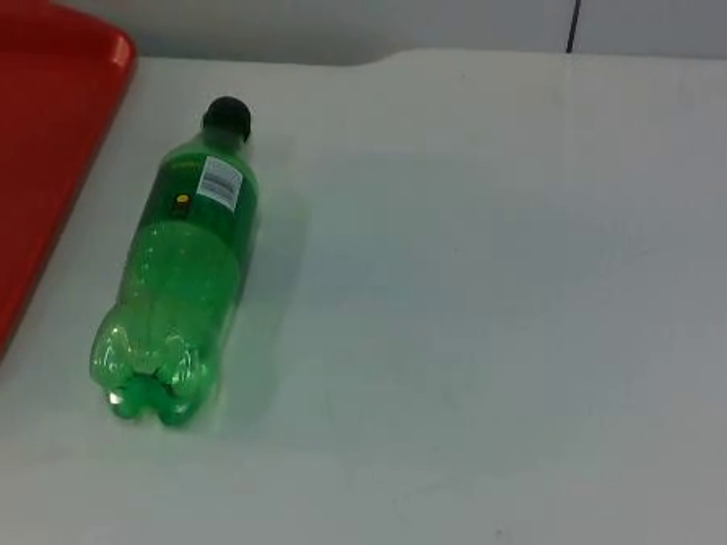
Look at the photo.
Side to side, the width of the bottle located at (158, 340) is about sixty-two millimetres.
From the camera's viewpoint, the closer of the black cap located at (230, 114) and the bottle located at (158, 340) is the bottle.
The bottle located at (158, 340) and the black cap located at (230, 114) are two hundred nine millimetres apart.
